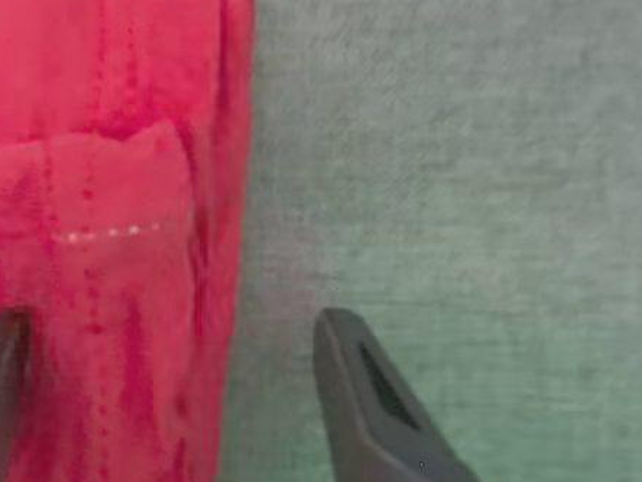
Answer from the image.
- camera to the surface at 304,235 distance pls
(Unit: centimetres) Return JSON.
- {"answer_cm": 11.3}
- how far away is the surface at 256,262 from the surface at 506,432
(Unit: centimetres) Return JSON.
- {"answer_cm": 4.3}
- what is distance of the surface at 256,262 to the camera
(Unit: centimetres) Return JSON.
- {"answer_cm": 11.2}
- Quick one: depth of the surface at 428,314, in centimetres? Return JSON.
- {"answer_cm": 11.3}
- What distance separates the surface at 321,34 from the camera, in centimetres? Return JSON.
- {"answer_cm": 11.7}
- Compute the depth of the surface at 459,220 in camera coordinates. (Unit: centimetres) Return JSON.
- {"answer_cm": 11.5}
